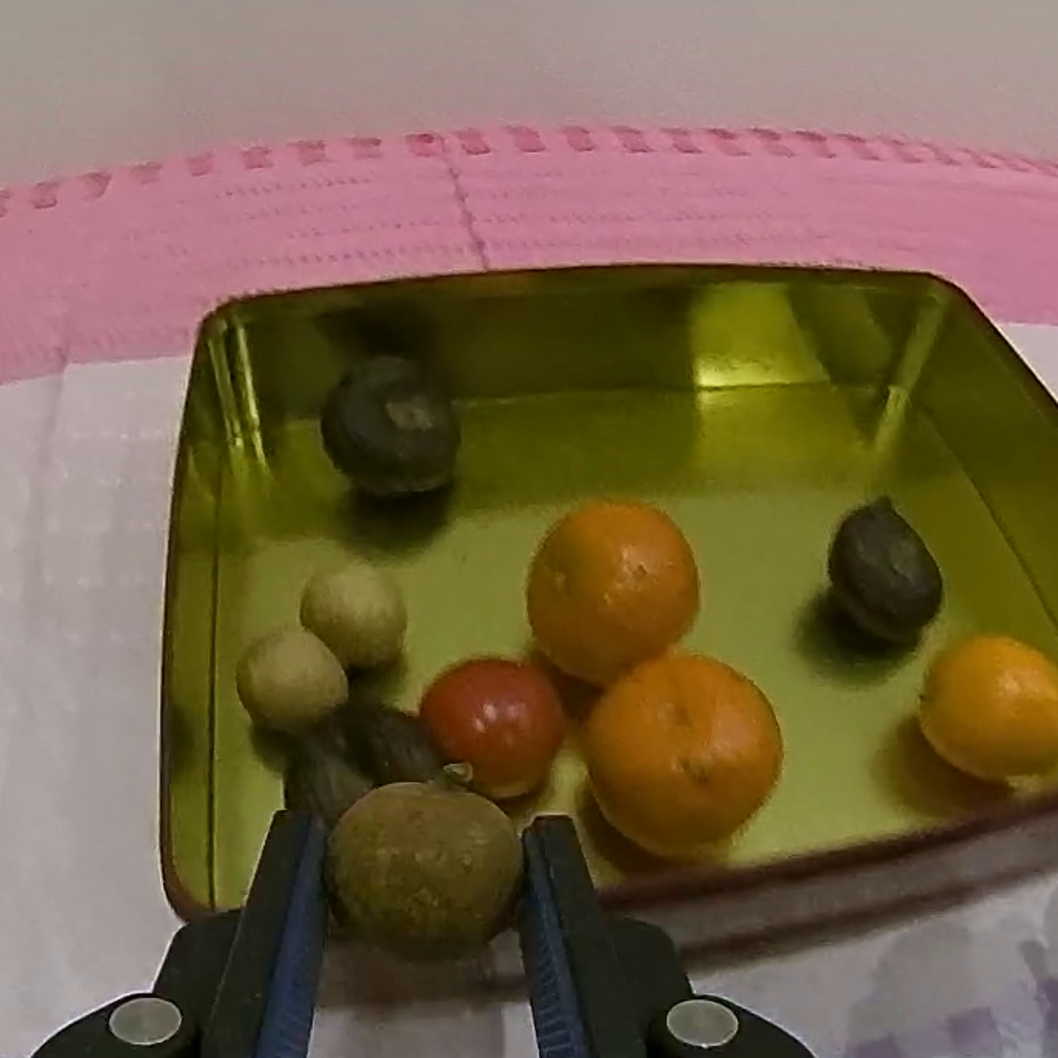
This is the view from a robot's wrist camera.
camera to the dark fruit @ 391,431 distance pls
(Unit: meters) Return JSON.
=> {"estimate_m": 0.252}
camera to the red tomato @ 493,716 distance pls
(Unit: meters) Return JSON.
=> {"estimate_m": 0.193}
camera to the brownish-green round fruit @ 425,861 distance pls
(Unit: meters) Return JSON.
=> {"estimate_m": 0.110}
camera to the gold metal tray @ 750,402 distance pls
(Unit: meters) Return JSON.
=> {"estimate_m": 0.292}
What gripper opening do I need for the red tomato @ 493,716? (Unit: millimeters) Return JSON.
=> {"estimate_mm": 29}
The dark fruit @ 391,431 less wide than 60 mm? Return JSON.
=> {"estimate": true}
